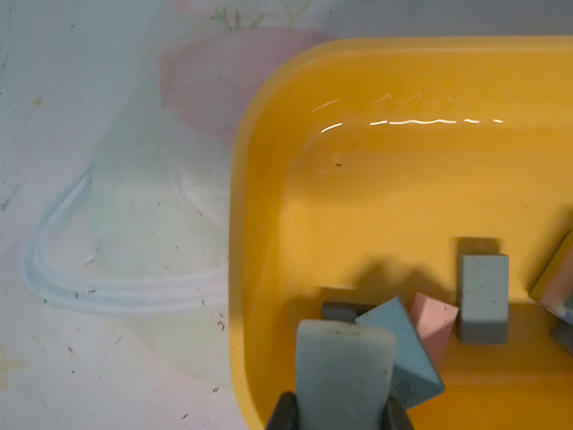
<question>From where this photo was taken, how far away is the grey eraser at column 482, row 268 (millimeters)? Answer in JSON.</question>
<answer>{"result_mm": 181}</answer>
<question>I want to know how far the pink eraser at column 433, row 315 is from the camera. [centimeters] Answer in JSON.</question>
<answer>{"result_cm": 18}</answer>
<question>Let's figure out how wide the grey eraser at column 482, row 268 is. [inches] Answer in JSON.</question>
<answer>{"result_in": 1}</answer>
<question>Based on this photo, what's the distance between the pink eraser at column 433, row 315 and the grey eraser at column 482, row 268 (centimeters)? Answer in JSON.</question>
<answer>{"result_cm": 3}</answer>
